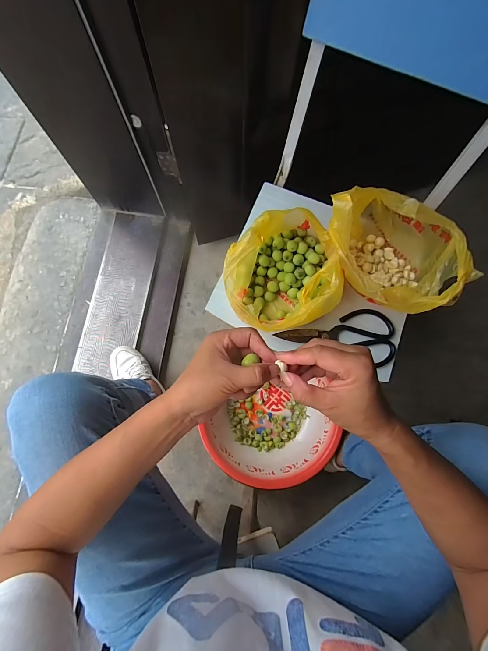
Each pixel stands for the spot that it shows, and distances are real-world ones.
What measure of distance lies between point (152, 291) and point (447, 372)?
0.929 m

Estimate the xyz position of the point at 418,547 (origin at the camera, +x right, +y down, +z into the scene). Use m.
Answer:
(0.216, 0.275, 0.361)

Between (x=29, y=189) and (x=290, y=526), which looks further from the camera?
(x=29, y=189)

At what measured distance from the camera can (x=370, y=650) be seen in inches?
9.16

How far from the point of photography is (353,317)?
526 millimetres

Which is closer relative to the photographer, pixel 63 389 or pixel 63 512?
pixel 63 512

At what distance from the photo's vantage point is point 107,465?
28.6 centimetres

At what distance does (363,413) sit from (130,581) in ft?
1.184

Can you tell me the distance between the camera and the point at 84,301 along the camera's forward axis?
879 mm

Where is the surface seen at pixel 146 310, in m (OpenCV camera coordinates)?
(-0.290, -0.044, 0.870)

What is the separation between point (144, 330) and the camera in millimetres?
853

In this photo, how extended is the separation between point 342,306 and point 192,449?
1.890 feet

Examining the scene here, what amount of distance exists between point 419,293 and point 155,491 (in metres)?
0.487

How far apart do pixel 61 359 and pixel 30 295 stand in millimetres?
254

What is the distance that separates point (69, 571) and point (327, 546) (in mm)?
337

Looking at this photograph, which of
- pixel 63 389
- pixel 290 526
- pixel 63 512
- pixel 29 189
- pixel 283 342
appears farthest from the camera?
pixel 29 189

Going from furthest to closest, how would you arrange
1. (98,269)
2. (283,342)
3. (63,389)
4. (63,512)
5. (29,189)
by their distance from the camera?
(29,189) > (98,269) > (283,342) > (63,389) > (63,512)

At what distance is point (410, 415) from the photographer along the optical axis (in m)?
0.871

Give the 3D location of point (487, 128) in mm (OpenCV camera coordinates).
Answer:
(367, -297, 438)

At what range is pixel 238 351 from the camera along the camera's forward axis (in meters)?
0.324

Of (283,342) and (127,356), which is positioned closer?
(283,342)

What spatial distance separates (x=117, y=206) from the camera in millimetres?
922

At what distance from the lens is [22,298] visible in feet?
3.036
